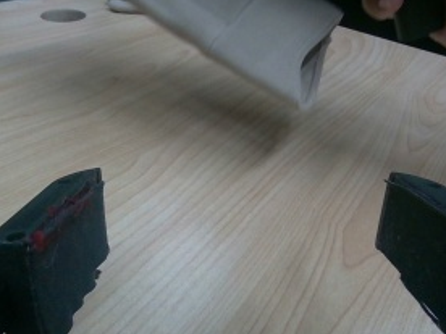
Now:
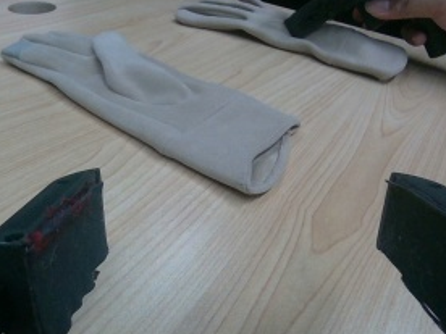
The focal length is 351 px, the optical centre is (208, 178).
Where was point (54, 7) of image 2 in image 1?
[84, 15]
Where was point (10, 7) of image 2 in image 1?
[42, 15]
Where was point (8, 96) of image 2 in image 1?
[47, 104]
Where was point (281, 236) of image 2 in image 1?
[314, 250]
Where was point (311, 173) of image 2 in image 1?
[340, 187]
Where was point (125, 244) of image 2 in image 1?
[165, 254]
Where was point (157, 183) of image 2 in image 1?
[193, 194]
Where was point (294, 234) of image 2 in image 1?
[326, 249]
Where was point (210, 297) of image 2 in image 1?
[249, 308]
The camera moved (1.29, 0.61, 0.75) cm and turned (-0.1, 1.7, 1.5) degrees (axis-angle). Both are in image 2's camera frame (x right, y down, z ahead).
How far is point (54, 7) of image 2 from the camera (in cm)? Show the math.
In image 1: (84, 15)
Lens distortion: small
Corrected for the turn = (84, 15) rotated by (0.1, -1.7, -1.5) degrees = (68, 16)
Disparity in x = 68 - 54 = 14 px
Pixels from centre = 68 - 208 = -140 px
Depth = (focal length * move right - pixels from centre * move ahead) / disparity = (351 * 1.29 - (-140) * 0.75) / 14 = (452.79 - (-105)) / 14 = 557.79 / 14 = 39.8 cm
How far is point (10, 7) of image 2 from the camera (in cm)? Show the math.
In image 1: (42, 15)
Lens distortion: small
Corrected for the turn = (42, 15) rotated by (0.1, -1.7, -1.5) degrees = (25, 16)
Disparity in x = 25 - 10 = 15 px
Pixels from centre = 25 - 208 = -183 px
Depth = (focal length * move right - pixels from centre * move ahead) / disparity = (351 * 1.29 - (-183) * 0.75) / 15 = (452.79 - (-137.25)) / 15 = 590.04 / 15 = 39.3 cm
